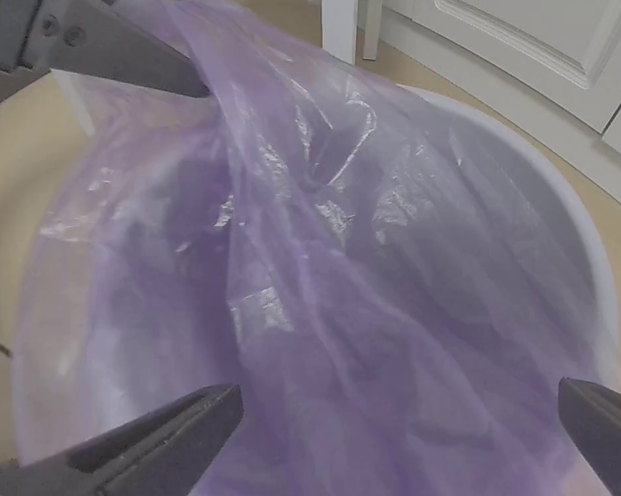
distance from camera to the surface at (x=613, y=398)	59 mm
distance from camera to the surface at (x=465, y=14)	444 mm
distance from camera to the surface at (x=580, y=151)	414 mm
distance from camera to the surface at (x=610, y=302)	110 mm
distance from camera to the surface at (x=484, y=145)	170 mm
